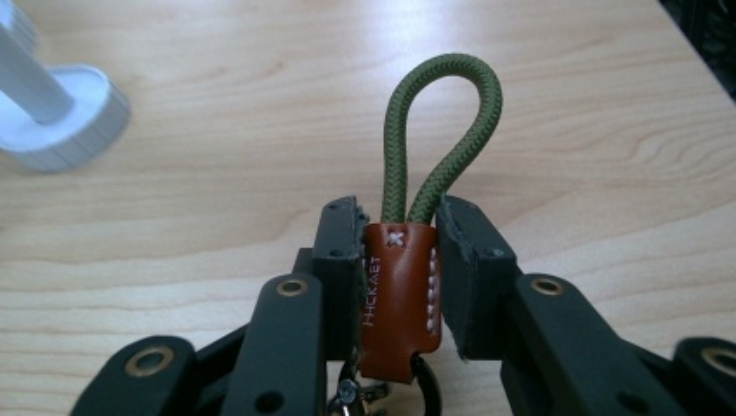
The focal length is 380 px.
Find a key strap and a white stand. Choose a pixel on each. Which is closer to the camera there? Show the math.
Key strap: at (396, 295), depth ≈ 8.7 cm
White stand: at (54, 117), depth ≈ 18.0 cm
Depths: 8.7 < 18.0
Closer to the camera: key strap
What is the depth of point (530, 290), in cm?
7.0
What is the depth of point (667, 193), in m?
0.15
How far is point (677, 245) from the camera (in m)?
0.14
